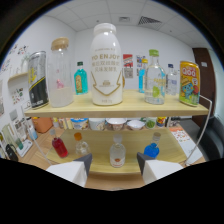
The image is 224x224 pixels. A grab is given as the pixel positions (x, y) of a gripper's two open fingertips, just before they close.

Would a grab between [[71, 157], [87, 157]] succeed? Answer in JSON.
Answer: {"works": false, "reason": "misses"}

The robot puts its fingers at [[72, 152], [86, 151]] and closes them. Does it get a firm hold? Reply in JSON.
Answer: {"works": false, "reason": "misses"}

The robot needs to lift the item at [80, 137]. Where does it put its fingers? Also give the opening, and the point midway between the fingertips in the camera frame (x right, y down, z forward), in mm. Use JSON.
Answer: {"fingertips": [[69, 144], [91, 142]], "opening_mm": 58, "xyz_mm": [-77, 76, 195]}

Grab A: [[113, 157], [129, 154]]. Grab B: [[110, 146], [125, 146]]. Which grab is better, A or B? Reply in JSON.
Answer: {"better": "B", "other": "misses"}

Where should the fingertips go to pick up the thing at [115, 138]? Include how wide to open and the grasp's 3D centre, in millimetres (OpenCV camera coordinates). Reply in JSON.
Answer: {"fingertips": [[110, 147], [125, 144]], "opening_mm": 34, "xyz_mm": [13, 76, 186]}

